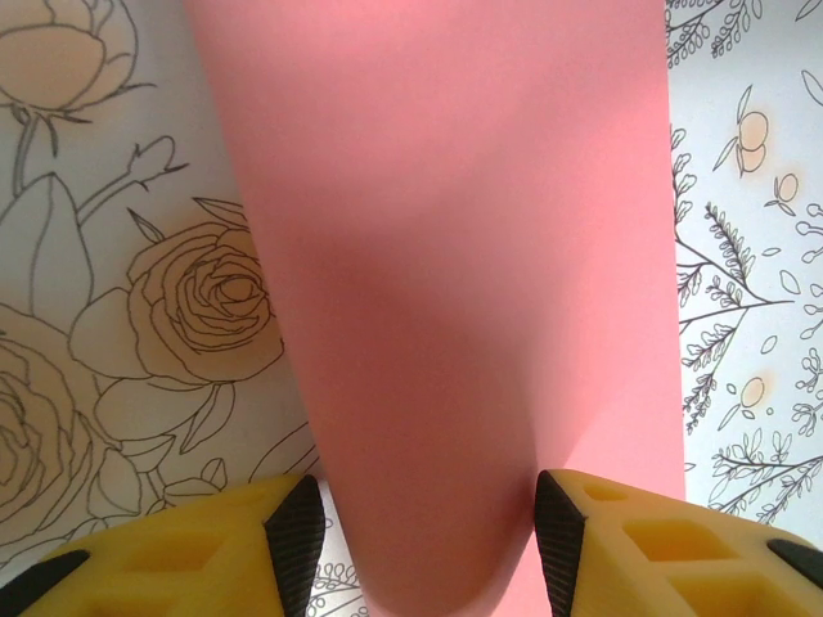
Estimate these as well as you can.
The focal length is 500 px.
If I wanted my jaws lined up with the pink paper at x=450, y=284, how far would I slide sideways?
right 0.004m
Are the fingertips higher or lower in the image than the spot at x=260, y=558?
higher
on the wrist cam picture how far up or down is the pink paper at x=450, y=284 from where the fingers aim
up 0.039m
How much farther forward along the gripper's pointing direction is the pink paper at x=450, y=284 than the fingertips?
0.008m
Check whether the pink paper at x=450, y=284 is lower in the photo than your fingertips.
no
